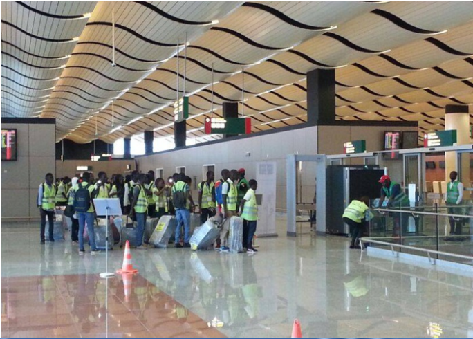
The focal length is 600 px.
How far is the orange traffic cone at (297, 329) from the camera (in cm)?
459.8
